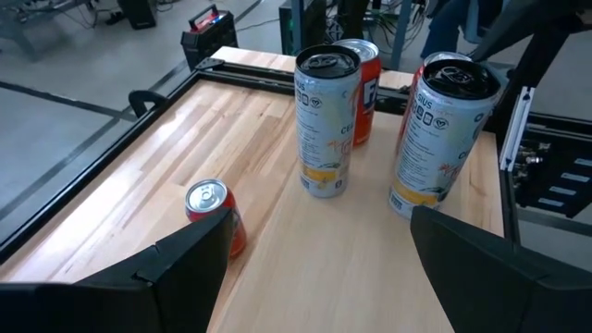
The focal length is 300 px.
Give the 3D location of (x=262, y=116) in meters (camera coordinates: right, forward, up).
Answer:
(-0.083, 0.692, 0.122)

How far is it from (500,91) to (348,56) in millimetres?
117

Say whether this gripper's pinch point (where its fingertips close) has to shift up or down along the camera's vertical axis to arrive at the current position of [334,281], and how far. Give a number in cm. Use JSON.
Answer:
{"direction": "down", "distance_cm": 8.6}

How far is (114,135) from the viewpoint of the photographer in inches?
79.28

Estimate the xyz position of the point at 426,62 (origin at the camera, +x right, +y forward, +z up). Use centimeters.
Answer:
(10.4, 24.0, 8.6)

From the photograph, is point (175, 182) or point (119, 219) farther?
point (175, 182)

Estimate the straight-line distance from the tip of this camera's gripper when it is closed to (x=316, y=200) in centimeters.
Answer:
23.4

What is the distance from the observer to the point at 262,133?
0.65m

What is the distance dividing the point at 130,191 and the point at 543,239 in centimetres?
166.7

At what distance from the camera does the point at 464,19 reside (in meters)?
1.87

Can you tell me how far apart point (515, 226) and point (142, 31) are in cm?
367.4

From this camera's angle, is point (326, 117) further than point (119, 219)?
No

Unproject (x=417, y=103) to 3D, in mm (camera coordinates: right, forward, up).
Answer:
(94, 235, 52)

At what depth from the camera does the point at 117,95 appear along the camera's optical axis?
2.35 metres

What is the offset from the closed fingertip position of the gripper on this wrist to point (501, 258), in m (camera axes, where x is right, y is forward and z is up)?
(0.036, -0.043, -0.001)

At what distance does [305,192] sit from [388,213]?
0.311 ft

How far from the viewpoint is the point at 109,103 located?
227.9cm

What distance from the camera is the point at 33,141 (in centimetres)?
202.8

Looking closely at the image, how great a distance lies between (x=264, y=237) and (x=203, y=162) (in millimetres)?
336

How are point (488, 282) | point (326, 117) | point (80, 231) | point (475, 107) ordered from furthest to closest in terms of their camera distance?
point (80, 231)
point (326, 117)
point (475, 107)
point (488, 282)

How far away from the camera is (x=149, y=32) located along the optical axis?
10.247ft

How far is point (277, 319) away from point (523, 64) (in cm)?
57.7

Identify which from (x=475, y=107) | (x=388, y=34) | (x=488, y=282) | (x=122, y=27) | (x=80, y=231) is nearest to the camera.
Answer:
(x=488, y=282)

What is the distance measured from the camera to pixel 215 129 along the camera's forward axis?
67.0 cm

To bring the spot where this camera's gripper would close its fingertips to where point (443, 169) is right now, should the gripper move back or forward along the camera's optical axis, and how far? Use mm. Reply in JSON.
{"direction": "forward", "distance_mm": 146}

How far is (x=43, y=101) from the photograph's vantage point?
2.35 metres

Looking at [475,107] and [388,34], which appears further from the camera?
[388,34]
